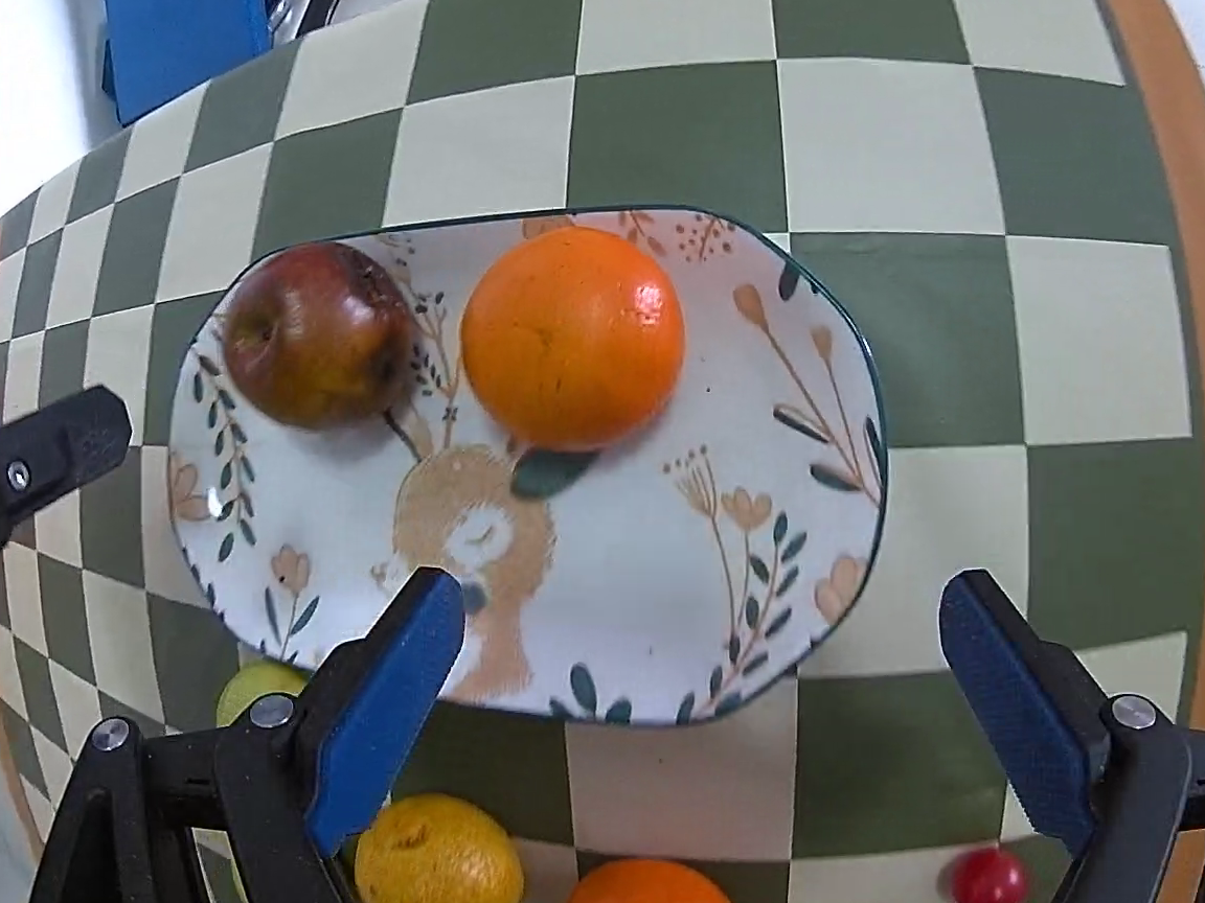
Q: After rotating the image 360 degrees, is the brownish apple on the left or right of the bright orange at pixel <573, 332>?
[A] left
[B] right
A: [A] left
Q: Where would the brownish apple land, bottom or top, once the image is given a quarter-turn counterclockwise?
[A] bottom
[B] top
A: [A] bottom
